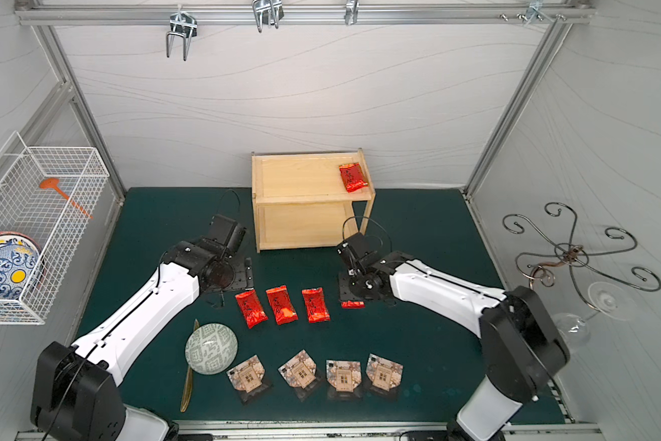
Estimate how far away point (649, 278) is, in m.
0.635
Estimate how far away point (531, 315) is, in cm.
48.4
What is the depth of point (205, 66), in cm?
94.3
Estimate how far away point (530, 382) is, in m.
0.461
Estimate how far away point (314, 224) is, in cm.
111.9
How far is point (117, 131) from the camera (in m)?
1.093
